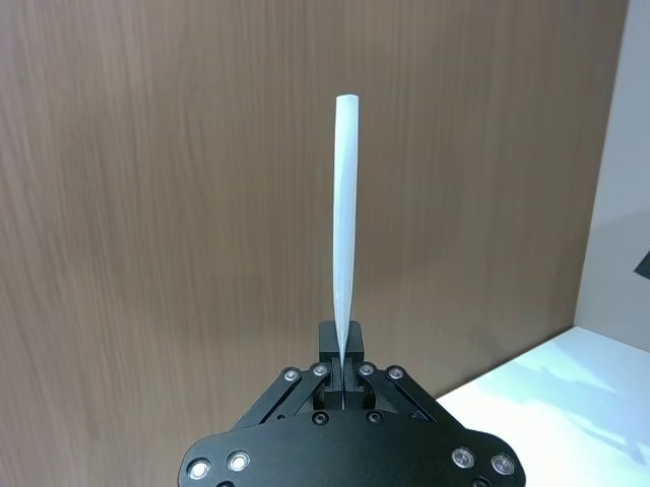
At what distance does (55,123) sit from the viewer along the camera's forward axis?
248 millimetres

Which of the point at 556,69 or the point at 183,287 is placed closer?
the point at 183,287

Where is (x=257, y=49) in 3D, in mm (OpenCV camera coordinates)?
(-53, -155, 308)

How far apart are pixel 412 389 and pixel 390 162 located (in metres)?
0.311

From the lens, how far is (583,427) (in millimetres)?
501

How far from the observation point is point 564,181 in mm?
618

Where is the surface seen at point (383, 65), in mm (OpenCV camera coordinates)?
(55, -174, 379)

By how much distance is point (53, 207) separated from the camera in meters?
0.257

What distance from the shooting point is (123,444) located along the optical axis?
0.319 meters

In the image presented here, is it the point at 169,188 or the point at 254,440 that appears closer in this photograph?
the point at 254,440

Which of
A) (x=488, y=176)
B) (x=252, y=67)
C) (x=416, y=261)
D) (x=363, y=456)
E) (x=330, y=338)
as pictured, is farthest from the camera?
(x=488, y=176)

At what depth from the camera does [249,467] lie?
98 mm

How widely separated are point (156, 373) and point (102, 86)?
8.50 inches

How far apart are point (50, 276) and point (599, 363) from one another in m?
0.745

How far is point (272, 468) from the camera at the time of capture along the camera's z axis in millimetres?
97

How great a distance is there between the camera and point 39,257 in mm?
259

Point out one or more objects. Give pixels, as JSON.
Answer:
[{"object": "straw", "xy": [345, 233]}]

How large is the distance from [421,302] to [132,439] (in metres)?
0.333
